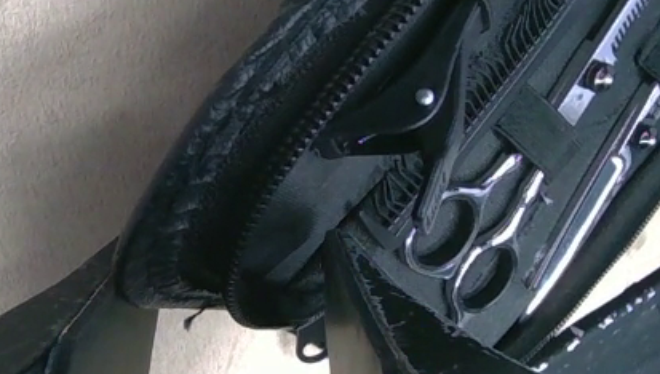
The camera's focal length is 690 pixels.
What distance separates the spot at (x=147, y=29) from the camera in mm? 131
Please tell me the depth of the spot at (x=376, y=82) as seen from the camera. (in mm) 140
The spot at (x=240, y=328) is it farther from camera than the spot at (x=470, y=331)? No
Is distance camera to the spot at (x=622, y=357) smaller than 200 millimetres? No
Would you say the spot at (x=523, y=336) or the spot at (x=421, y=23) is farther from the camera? spot at (x=523, y=336)
